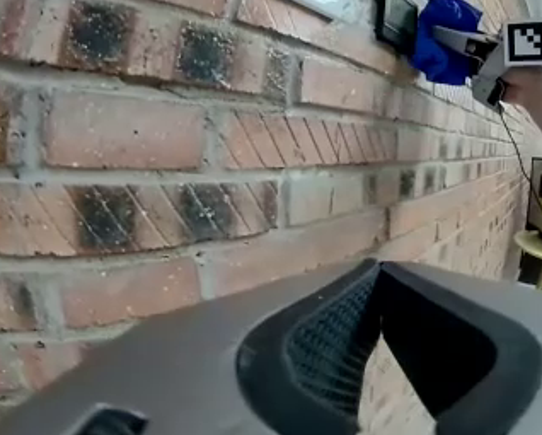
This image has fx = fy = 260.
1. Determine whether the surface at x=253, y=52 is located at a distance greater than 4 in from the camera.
yes
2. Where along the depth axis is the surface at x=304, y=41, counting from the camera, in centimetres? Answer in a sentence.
The camera is separated from the surface at x=304, y=41 by 21.5 cm.
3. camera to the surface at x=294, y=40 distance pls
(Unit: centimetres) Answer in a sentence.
From the viewpoint of this photo, the surface at x=294, y=40 is 21.0 cm away.
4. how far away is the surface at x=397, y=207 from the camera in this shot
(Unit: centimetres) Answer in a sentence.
The distance between the lens and the surface at x=397, y=207 is 37.0 cm.
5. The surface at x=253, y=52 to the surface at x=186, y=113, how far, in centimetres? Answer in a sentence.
The vector from the surface at x=253, y=52 to the surface at x=186, y=113 has a length of 7.7 cm.
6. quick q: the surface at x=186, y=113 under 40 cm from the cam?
yes
